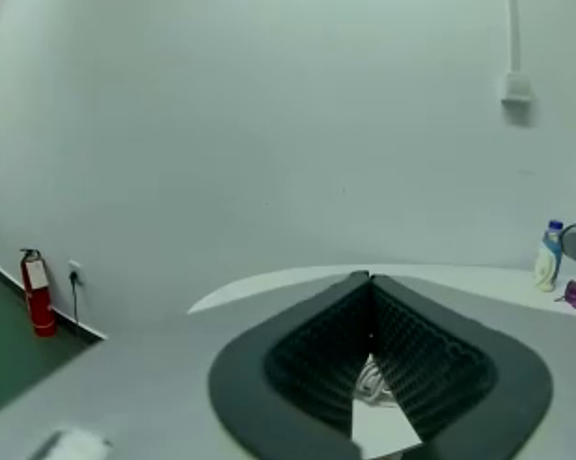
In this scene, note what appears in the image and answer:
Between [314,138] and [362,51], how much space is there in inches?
12.97

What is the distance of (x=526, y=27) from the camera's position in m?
0.540

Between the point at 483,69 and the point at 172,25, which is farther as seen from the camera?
the point at 172,25

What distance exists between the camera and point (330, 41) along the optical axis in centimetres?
75.9

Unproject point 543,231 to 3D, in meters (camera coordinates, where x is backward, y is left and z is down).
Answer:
(-0.737, -0.852, 0.071)

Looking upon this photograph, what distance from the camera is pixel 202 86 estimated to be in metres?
0.930

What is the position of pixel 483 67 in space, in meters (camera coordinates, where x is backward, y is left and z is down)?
(-0.637, -0.610, -0.489)

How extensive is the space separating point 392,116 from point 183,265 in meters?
0.939

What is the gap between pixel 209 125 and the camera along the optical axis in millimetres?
957

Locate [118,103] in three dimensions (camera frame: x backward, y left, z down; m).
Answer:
(-1.064, 0.732, -0.466)

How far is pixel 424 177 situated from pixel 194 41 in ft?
3.138

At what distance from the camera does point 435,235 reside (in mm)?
841

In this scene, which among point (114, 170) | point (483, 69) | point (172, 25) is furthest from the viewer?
point (114, 170)

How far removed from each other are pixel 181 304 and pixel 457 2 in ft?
5.021

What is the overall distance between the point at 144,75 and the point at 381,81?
92.0cm

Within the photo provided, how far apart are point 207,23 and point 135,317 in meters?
1.275

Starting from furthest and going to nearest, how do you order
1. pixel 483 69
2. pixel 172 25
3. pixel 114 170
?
pixel 114 170 > pixel 172 25 > pixel 483 69

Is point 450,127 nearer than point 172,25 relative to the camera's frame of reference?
Yes

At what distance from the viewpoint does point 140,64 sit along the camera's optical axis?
3.249 feet

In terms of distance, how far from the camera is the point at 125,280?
126.9 centimetres

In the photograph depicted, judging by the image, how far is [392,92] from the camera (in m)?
0.750

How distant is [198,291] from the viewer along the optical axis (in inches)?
45.34

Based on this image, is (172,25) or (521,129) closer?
(521,129)
